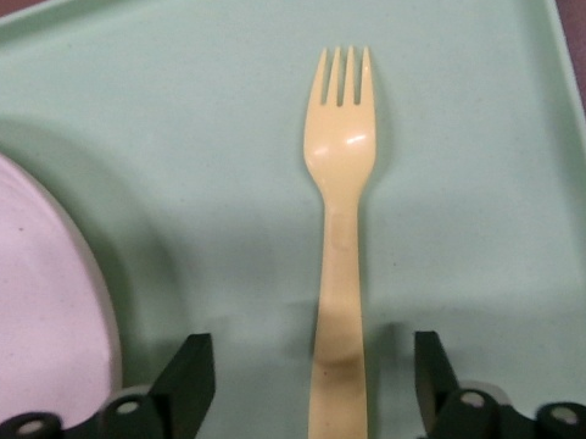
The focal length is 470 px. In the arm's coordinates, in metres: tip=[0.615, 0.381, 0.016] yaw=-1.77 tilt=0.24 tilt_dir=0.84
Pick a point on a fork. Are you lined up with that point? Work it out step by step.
Fork: pixel (340, 250)
Where the gripper would land: (317, 347)
Error right in the image ≈ 0.008 m
Error up in the image ≈ 0.034 m
Image right, in the arm's axes = (cos(yaw), sin(yaw)) = (cos(-1.77), sin(-1.77)) = (-0.198, -0.980)
Image up, in the arm's axes = (-sin(yaw), cos(yaw)) = (0.980, -0.198)
Move = error right × image right + error up × image up = 0.008 × (-0.198, -0.980) + 0.034 × (0.980, -0.198) = (0.032, -0.015) m
Goal = tip + move = (0.615, 0.381) + (0.032, -0.015) = (0.647, 0.366) m
Distance to move = √(0.032² + (-0.015)²) = 0.035 m
Lined up (within 0.02 m)? 0.035 ≥ 0.02, so no
